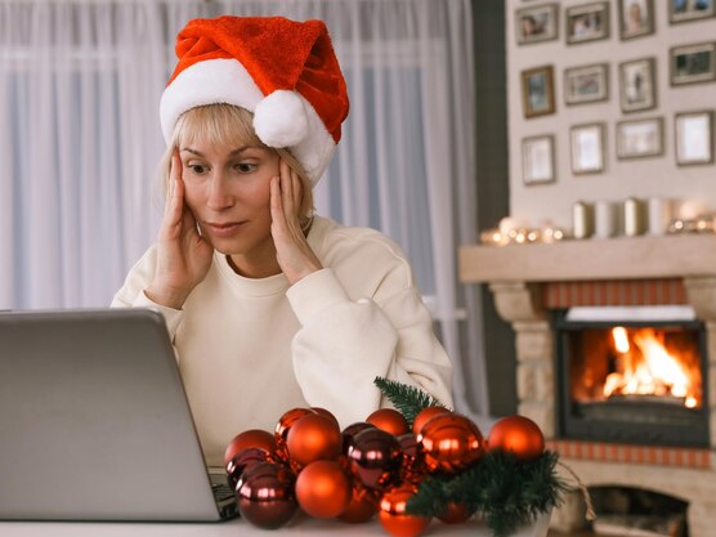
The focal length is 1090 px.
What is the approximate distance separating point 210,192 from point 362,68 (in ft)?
12.2

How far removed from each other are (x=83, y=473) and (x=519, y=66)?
396cm

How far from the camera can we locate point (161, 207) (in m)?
1.77

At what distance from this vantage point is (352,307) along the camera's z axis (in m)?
1.35

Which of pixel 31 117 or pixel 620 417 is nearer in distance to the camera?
pixel 620 417

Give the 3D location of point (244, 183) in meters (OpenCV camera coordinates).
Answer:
(-0.16, -0.12, 1.49)

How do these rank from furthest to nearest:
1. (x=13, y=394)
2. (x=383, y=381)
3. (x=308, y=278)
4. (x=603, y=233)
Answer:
1. (x=603, y=233)
2. (x=308, y=278)
3. (x=383, y=381)
4. (x=13, y=394)

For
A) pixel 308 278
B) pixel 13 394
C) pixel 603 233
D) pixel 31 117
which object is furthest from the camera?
pixel 31 117

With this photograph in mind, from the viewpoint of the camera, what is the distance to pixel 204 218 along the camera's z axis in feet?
4.96

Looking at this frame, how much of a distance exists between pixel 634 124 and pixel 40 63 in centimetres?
266

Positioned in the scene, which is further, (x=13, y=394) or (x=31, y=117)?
(x=31, y=117)

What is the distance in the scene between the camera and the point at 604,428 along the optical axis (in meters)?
4.25

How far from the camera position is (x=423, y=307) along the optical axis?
1530mm

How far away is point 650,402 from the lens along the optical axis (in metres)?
4.13

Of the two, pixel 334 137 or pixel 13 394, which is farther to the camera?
pixel 334 137

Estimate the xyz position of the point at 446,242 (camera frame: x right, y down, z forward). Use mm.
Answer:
(410, -120, 5065)

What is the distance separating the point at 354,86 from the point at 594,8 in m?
1.21

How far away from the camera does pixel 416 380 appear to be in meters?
1.39

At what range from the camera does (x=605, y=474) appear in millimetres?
4188

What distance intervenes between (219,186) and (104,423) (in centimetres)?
66

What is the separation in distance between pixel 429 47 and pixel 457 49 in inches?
5.2

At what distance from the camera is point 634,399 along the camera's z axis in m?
4.18

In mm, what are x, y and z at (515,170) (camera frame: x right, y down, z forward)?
(668, -414, 4607)
